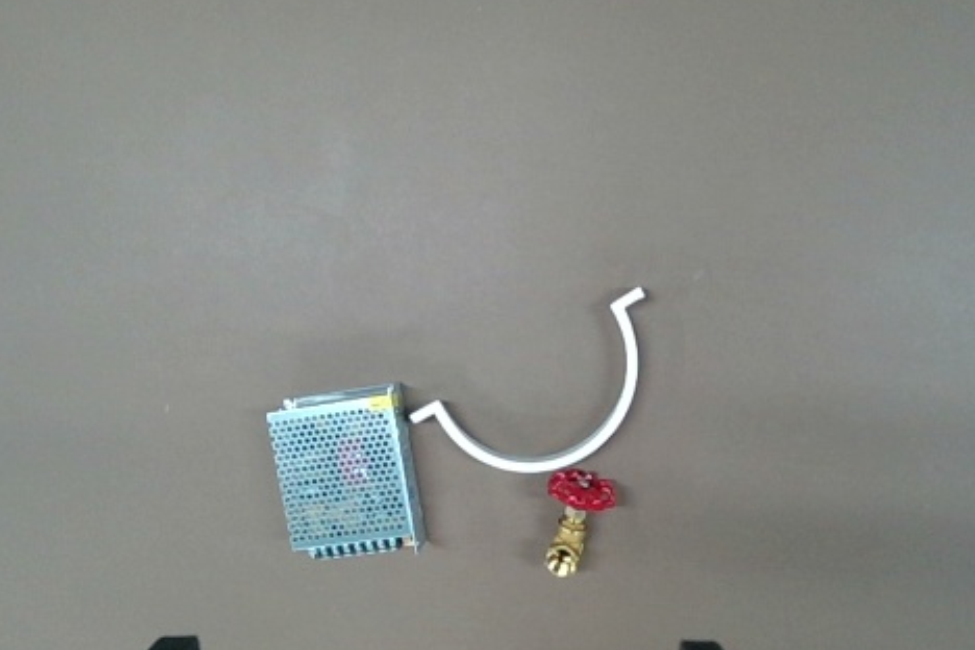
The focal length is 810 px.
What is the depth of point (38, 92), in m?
0.65
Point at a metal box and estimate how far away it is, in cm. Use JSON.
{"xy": [342, 442], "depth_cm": 61.0}
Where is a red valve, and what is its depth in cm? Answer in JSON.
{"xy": [578, 486], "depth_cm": 59.8}
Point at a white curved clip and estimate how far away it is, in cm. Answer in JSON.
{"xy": [634, 296], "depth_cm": 59.1}
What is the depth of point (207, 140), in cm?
63.9
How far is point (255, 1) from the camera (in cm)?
62.4
